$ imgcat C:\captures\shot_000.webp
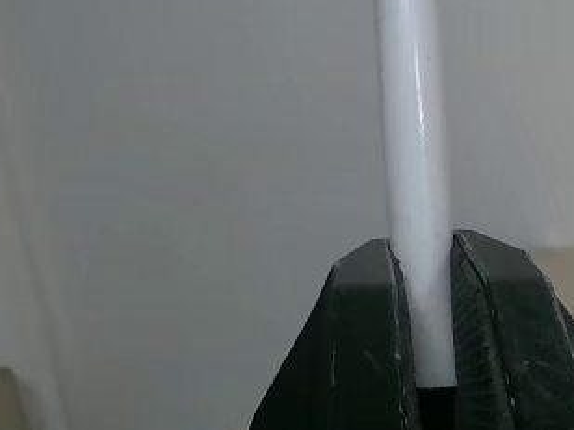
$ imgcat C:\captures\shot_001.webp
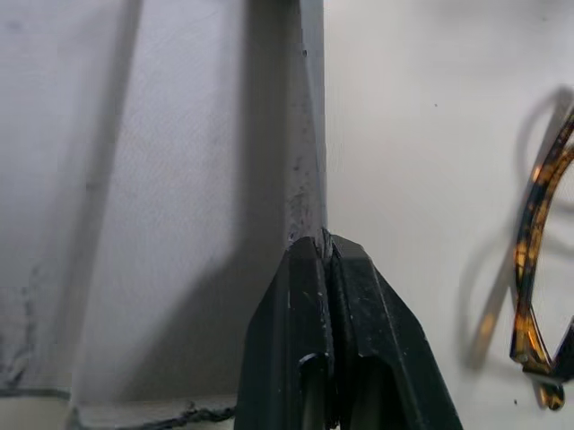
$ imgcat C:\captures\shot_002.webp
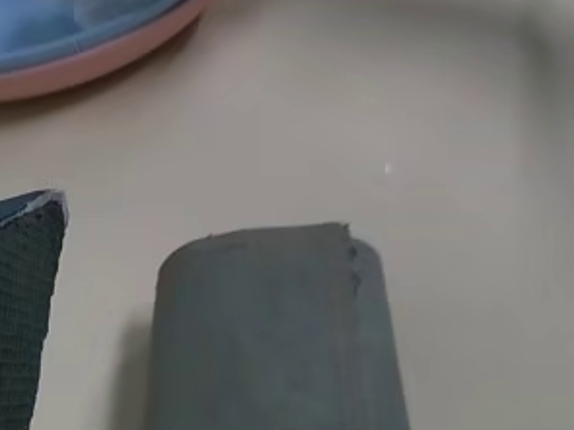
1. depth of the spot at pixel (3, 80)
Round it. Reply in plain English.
Roughly 27 cm.
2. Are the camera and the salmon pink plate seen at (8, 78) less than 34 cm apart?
yes
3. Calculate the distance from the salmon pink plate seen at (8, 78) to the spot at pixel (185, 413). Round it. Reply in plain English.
Best guess: 16 cm.
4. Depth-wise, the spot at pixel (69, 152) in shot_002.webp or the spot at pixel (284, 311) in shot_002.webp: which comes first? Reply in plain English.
The spot at pixel (284, 311) in shot_002.webp is closer to the camera.
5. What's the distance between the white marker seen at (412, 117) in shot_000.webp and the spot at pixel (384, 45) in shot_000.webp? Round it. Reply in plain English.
Looks like 1 cm.
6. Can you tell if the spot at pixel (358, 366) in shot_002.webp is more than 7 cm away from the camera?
yes
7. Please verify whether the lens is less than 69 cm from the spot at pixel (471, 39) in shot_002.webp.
yes
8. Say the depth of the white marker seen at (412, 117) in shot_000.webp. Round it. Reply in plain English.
I'd estimate 9 cm.
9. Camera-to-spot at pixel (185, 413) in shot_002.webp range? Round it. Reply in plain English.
The depth is 16 cm.
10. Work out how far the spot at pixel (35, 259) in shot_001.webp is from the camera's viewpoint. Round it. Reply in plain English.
Somewhere near 10 cm.
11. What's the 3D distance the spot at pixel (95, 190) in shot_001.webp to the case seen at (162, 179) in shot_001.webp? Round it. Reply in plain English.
About 2 cm.
